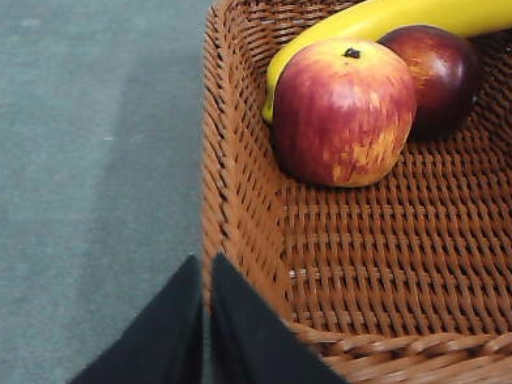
[request] Would the fruit @ (344, 119) make it through a 0.03 m-wide passage?
[reply] No.
